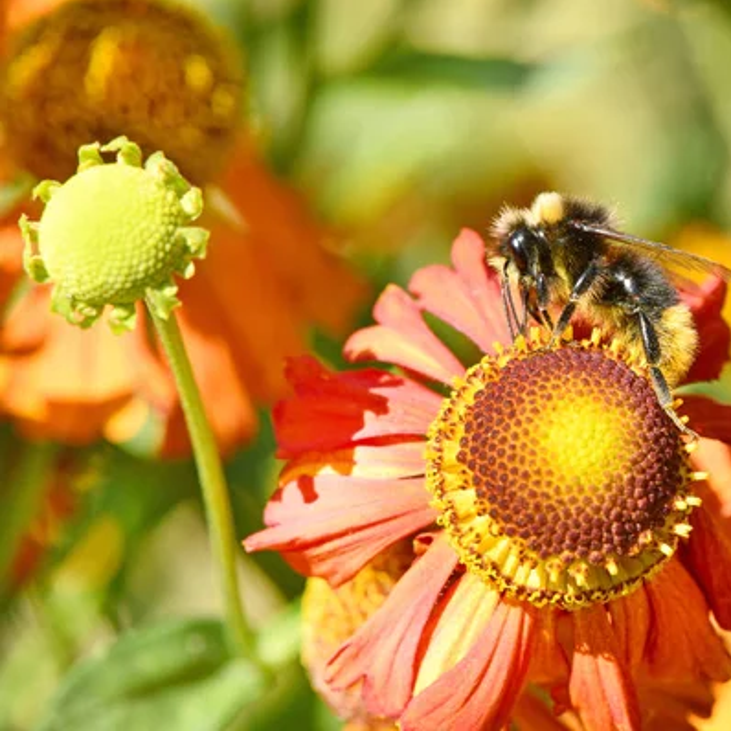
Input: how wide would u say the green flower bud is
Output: 1.1 centimetres
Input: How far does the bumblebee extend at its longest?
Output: 1.6 centimetres
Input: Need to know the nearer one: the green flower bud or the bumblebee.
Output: the green flower bud
